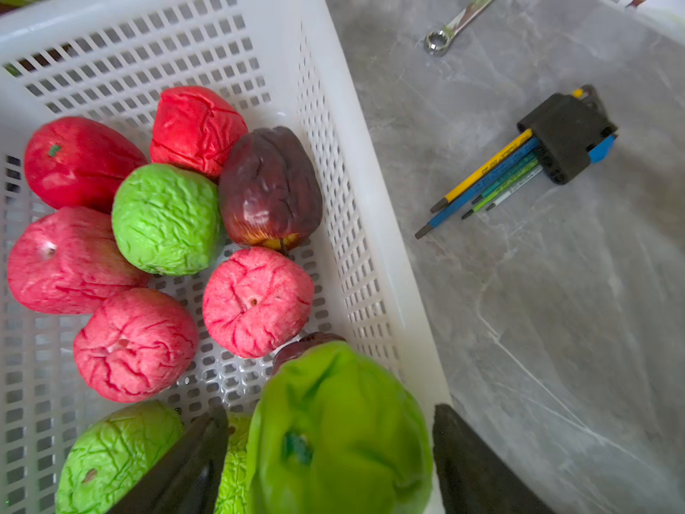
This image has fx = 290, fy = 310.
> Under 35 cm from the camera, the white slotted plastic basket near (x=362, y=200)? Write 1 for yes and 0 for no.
1
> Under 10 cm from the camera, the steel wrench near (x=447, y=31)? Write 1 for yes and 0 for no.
0
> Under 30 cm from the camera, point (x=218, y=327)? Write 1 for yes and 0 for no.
1
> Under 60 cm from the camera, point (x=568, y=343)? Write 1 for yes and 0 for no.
1
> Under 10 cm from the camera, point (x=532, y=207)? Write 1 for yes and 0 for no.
0
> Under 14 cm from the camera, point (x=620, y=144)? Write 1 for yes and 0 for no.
0
